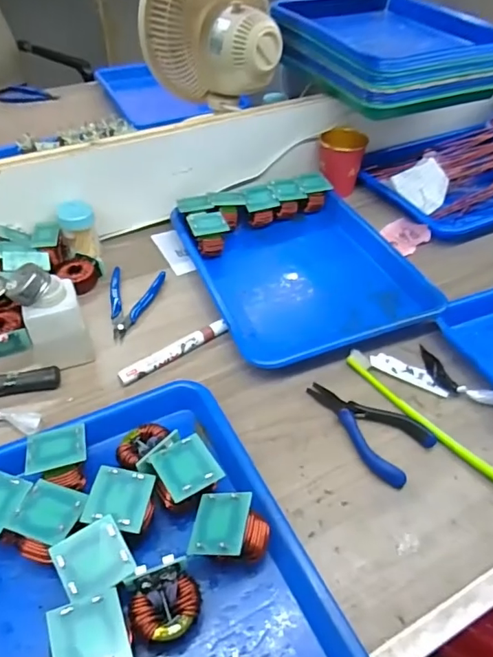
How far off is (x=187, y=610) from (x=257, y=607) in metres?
0.058

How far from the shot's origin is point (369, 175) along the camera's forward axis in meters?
0.805

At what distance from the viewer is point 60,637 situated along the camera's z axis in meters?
0.299

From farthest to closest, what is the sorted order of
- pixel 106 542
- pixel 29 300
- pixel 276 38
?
1. pixel 276 38
2. pixel 29 300
3. pixel 106 542

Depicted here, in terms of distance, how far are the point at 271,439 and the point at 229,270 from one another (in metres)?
0.276

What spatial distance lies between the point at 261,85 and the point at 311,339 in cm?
44.3

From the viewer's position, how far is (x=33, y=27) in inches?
74.00

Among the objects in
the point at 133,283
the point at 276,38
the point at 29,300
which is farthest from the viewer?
the point at 276,38

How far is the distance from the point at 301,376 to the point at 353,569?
19.5cm

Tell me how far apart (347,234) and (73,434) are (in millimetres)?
472

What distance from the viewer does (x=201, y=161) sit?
27.67 inches

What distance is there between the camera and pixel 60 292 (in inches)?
18.94

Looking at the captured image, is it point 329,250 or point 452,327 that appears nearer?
point 452,327

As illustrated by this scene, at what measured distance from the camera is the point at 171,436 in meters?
0.411

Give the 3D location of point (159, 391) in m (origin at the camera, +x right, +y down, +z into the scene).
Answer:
(-0.084, 0.060, 0.467)

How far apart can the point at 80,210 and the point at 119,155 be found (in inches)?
3.62

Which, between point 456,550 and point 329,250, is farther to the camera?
point 329,250

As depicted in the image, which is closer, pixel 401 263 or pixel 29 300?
pixel 29 300

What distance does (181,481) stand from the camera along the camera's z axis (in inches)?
14.92

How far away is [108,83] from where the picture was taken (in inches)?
45.07

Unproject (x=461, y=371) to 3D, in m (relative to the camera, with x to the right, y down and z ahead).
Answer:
(0.232, 0.047, 0.533)

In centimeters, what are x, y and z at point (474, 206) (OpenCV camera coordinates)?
(35.8, -19.1, 78.1)

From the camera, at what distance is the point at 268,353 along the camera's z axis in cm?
52.2
